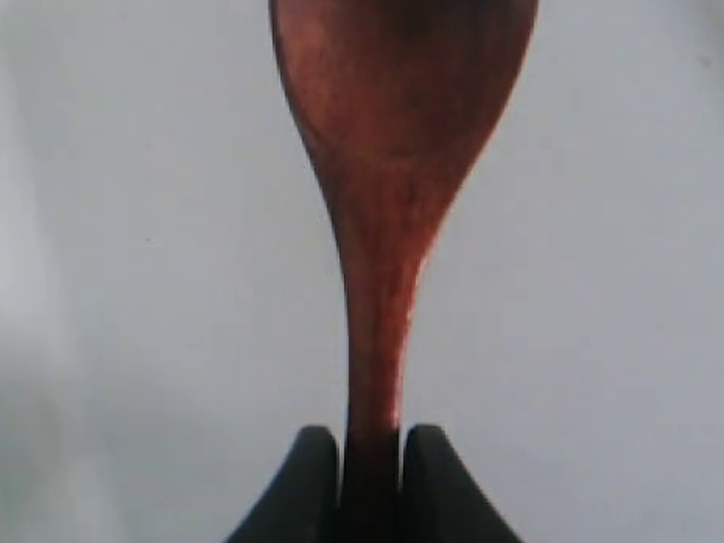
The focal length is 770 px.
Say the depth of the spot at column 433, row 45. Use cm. Somewhere near 10.2 cm.
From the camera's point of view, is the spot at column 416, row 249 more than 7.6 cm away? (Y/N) Y
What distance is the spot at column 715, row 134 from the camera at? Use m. Somewhere near 0.164 m.
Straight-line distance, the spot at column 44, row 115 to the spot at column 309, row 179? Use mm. That's roughly 58 mm.
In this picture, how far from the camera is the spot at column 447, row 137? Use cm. 10.3 cm.
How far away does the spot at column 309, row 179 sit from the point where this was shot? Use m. It's about 0.161 m away.
